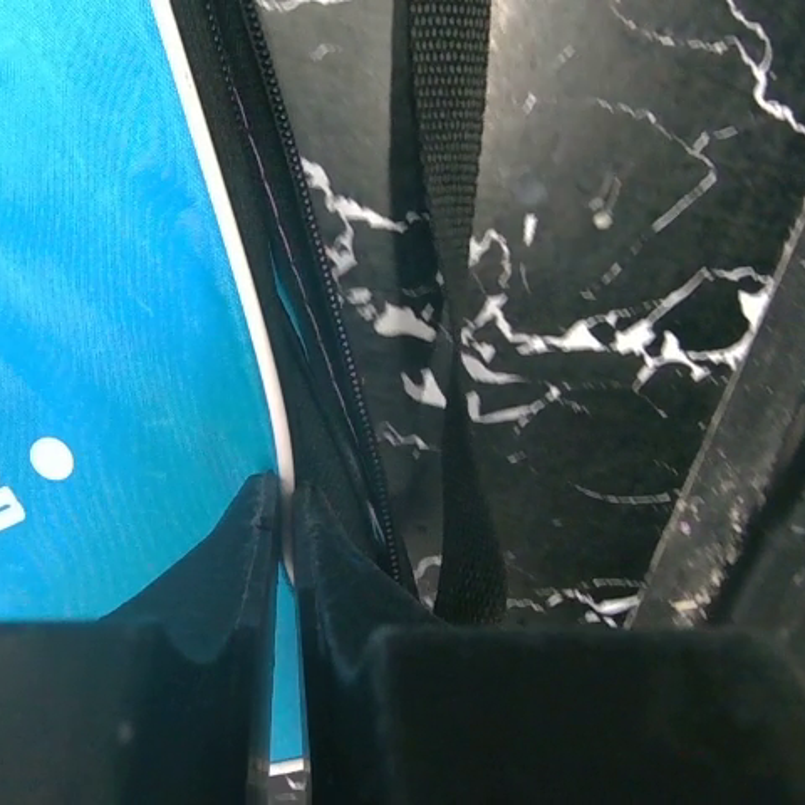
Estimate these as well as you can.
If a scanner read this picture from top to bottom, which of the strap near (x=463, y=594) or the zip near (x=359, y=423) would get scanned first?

The zip

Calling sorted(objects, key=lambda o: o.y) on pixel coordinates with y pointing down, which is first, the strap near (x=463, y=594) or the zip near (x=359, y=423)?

The zip

